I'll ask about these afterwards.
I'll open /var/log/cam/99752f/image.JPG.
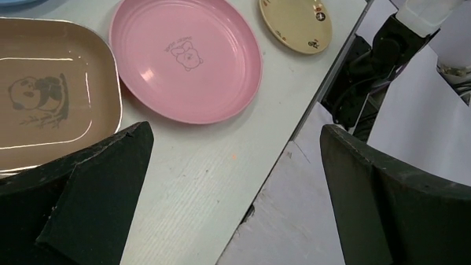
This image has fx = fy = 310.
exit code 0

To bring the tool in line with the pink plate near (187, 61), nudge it left.
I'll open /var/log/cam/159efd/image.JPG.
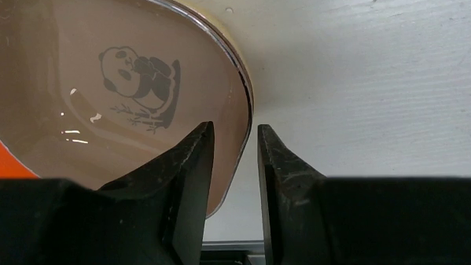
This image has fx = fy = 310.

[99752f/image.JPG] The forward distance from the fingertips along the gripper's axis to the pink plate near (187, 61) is 8 inches.
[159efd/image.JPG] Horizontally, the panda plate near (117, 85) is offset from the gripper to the left.
